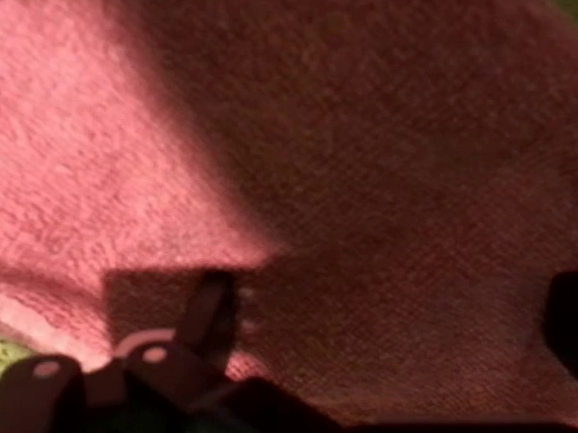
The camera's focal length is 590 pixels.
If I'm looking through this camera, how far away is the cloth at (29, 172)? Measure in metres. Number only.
0.135
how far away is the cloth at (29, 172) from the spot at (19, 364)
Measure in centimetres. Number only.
4.8
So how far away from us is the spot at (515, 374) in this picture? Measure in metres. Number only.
0.163
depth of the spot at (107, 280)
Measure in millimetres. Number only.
148
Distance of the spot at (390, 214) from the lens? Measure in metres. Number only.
0.141
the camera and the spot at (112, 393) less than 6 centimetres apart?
No.
